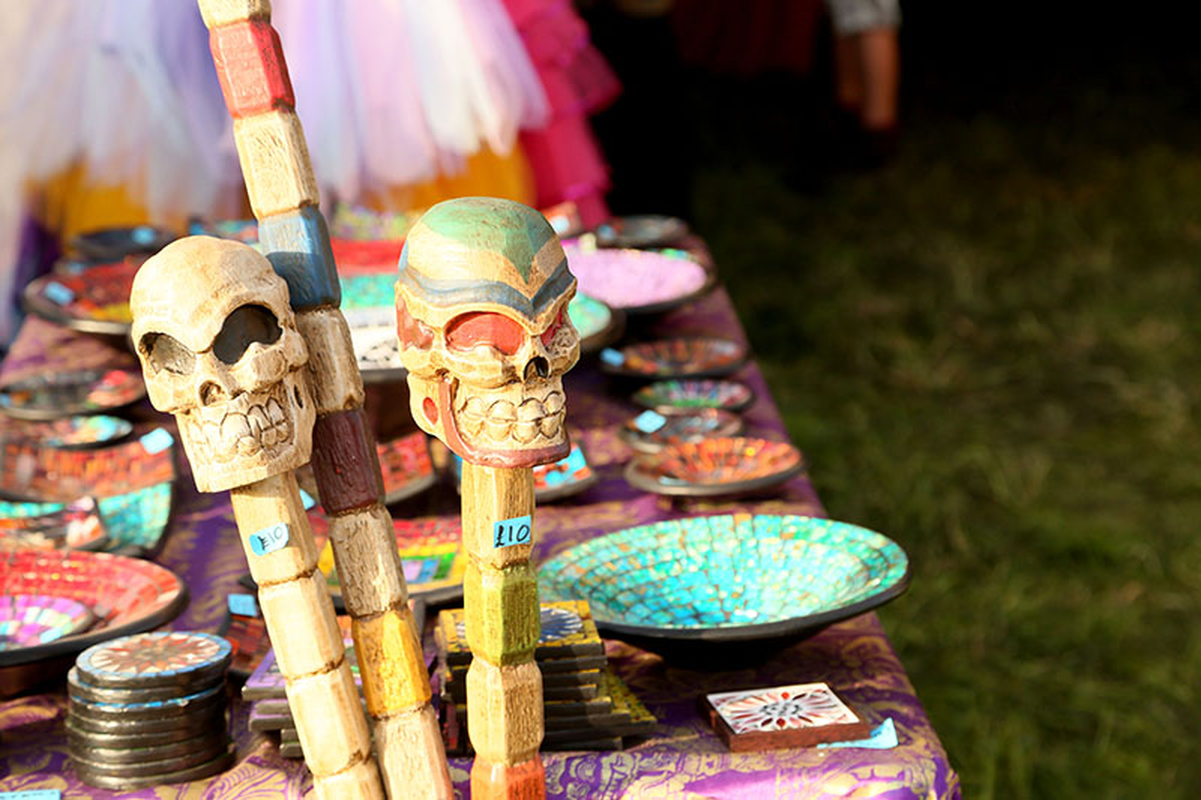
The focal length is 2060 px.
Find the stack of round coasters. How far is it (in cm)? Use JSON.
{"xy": [150, 710], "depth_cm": 117.8}
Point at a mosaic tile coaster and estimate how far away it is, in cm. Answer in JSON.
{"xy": [784, 718], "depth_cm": 122.9}
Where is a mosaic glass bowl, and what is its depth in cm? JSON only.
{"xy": [727, 581], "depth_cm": 138.9}
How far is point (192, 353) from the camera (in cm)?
102.5
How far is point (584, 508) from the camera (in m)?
1.599
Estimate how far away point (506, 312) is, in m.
1.025
